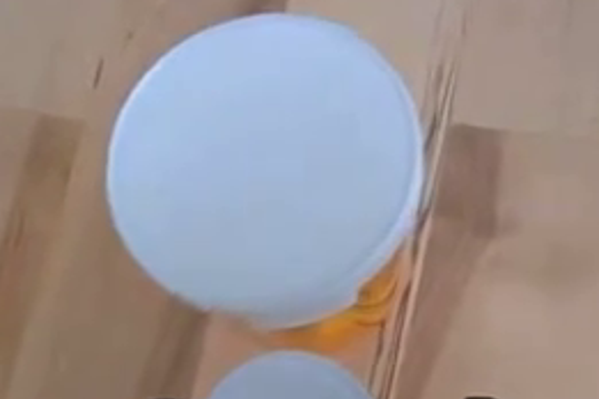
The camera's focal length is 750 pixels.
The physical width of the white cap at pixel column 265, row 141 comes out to 41 millimetres.
